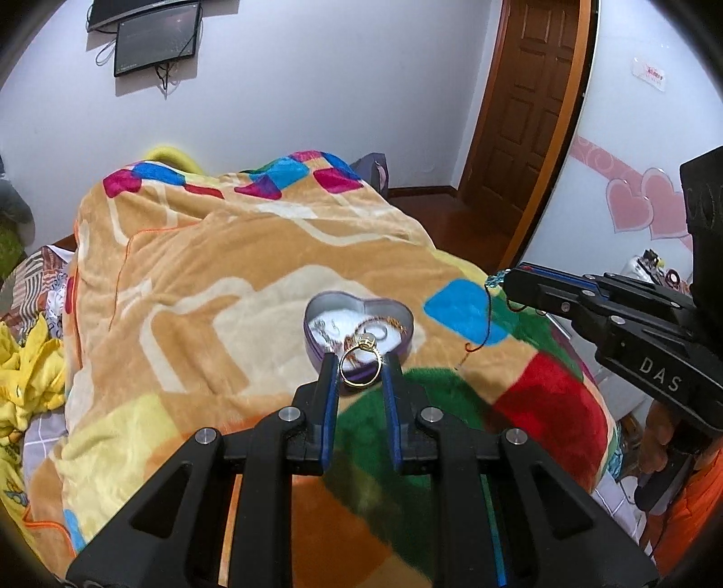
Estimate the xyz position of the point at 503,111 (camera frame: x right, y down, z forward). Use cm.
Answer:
(98.6, -126.1, 145.7)

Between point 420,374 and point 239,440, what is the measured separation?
185 mm

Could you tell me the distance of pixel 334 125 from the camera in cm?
134.5

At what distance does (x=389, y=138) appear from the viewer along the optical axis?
1576mm

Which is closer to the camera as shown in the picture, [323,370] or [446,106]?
[323,370]

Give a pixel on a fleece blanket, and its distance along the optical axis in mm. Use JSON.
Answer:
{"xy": [235, 290], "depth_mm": 284}

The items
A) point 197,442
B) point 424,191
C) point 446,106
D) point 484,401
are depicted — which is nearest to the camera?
point 197,442

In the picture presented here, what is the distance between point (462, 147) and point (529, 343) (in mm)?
2101

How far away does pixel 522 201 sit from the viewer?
1597mm

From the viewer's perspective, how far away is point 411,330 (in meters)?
0.24

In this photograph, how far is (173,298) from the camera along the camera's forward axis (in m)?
0.26

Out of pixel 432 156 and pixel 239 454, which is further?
pixel 432 156

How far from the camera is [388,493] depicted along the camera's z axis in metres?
0.16

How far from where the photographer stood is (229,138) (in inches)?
43.59

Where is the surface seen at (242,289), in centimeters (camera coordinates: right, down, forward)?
(-13.1, -0.3, 28.7)

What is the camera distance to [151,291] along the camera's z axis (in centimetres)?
27.6

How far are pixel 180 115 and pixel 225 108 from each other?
22.6 centimetres

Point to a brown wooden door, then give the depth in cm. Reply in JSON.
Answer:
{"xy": [529, 104], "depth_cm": 126.0}

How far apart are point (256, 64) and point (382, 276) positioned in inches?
51.12
